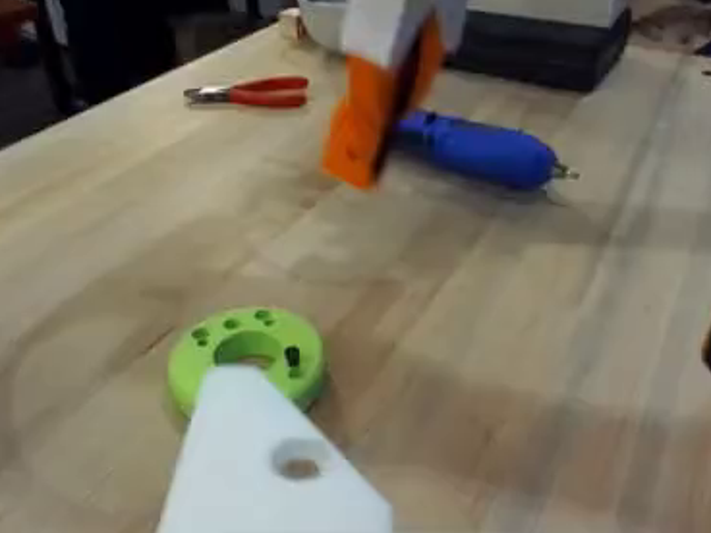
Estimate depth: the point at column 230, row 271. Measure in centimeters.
Somewhere near 50.8 cm.

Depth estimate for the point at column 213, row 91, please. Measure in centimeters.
Approximately 77.6 cm.

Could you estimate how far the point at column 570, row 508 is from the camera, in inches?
The depth is 13.1 in.

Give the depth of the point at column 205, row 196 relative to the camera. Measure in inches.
I'd estimate 23.6 in.

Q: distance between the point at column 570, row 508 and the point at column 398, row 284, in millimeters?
The distance is about 199 mm.

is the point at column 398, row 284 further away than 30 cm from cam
yes

